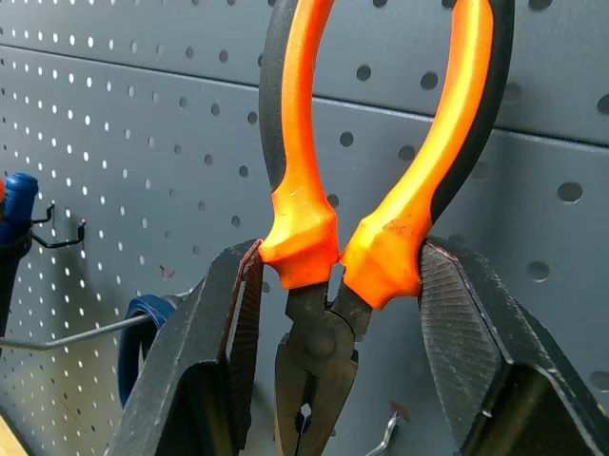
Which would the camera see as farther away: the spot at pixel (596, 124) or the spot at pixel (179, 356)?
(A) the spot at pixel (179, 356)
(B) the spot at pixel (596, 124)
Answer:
B
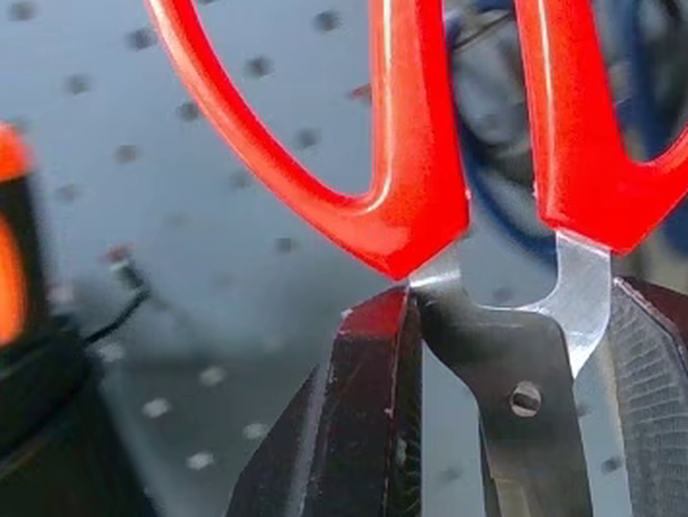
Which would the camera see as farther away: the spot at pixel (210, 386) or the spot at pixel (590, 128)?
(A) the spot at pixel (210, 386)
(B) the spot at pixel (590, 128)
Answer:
A
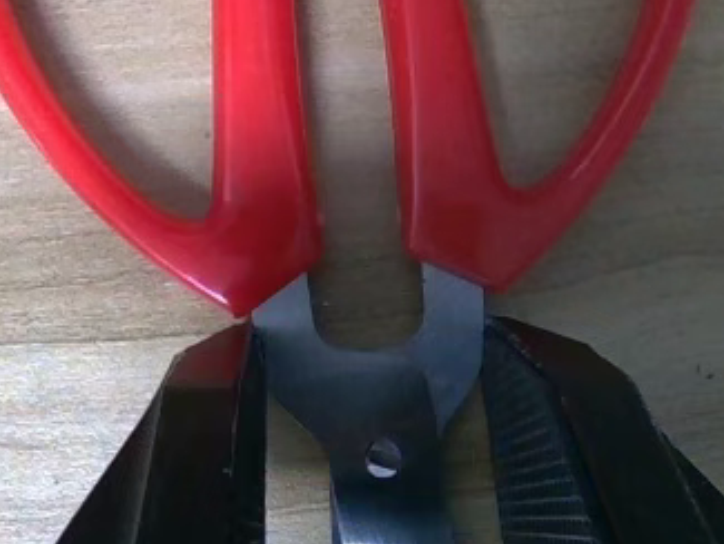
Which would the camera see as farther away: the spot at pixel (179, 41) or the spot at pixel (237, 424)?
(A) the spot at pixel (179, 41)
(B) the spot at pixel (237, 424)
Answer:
A
